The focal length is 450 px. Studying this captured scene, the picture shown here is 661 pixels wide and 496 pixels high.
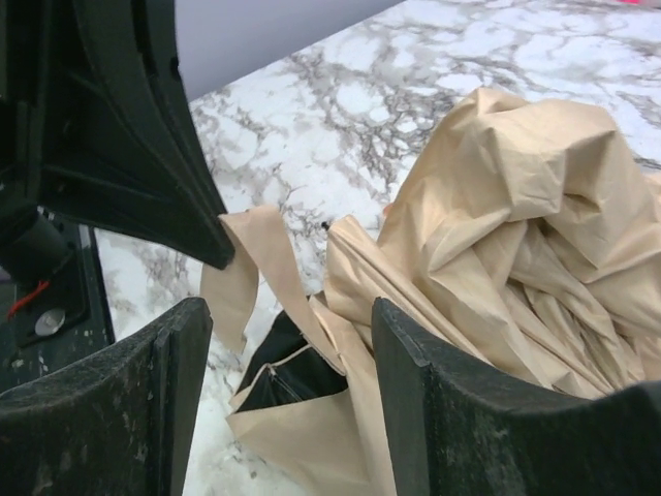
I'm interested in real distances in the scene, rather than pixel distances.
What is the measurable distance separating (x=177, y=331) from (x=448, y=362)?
65 mm

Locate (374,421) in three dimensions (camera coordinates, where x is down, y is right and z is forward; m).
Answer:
(0.079, 0.020, 0.206)

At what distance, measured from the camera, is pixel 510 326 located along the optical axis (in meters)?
0.202

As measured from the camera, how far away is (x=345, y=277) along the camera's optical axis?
0.788 feet

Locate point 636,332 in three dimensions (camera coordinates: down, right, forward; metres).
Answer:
(0.042, 0.154, 0.232)

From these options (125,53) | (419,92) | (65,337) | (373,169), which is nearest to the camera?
(125,53)

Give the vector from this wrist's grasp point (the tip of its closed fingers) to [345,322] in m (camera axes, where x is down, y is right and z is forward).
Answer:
(0.020, 0.022, 0.094)

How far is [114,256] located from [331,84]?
352mm

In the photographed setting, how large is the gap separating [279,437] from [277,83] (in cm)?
51.9

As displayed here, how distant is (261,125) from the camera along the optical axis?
0.567 metres

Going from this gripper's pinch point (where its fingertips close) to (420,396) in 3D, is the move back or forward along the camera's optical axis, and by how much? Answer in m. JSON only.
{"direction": "back", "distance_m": 0.065}

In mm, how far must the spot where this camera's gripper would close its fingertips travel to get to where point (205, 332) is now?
28

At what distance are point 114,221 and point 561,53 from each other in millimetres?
546

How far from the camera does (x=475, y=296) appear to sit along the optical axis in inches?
8.14

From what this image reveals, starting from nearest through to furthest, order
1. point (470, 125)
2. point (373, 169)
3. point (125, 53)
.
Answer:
point (125, 53) < point (470, 125) < point (373, 169)

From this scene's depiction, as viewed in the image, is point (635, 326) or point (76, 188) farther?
point (635, 326)

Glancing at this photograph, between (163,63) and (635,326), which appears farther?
(635,326)

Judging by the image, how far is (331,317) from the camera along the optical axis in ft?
0.796

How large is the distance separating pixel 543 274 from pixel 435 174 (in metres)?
0.076

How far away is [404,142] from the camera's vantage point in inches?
18.98

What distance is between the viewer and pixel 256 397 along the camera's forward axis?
0.289 meters

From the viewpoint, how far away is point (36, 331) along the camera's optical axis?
1.304ft

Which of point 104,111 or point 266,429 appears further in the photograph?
point 266,429

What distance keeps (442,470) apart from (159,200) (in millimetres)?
141

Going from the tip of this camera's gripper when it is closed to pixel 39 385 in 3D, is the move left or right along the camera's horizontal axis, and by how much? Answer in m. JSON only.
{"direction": "left", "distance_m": 0.037}

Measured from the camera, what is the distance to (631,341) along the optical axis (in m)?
0.247

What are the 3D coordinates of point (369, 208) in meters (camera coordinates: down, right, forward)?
(-0.037, 0.036, 0.425)
